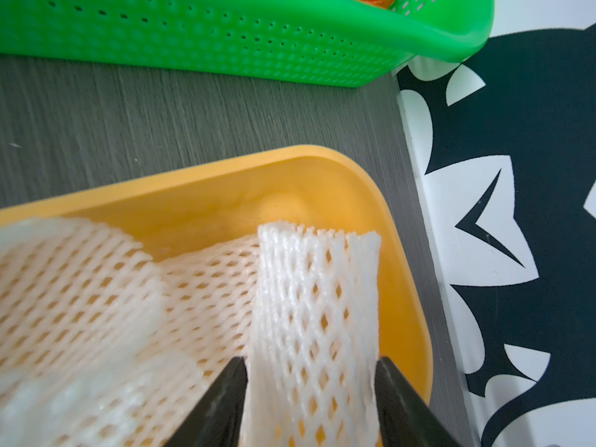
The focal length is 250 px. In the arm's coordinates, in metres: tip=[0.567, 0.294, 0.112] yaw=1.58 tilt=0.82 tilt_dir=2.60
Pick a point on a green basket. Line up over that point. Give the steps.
Green basket: at (334, 54)
Where the gripper would land: (253, 330)
Offset right in the picture ≈ 0.023 m
Offset up in the picture ≈ 0.163 m
Picture right, in the arm's axes = (cos(yaw), sin(yaw)) = (cos(1.58), sin(1.58)) = (-0.009, 1.000)
Picture up, in the arm's axes = (-sin(yaw), cos(yaw)) = (-1.000, -0.009)
Move = offset right × picture right + offset up × picture up = 0.023 × (-0.009, 1.000) + 0.163 × (-1.000, -0.009) = (-0.163, 0.022) m
New position = tip + move = (0.567, 0.294) + (-0.163, 0.022) = (0.404, 0.316) m
Length of the move = √((-0.163)² + 0.022²) = 0.164 m
Lined up before the move (within 0.02 m)? 0.164 ≥ 0.02, so no
